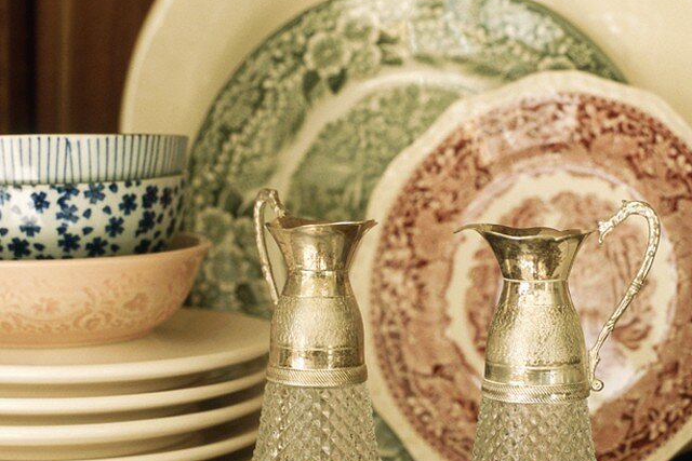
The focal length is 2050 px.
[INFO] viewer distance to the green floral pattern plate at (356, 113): 1134 millimetres
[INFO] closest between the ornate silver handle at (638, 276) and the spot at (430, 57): The ornate silver handle at (638, 276)
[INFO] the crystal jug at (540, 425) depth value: 893 millimetres
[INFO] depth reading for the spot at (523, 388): 890 millimetres
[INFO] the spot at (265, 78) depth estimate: 1139 millimetres
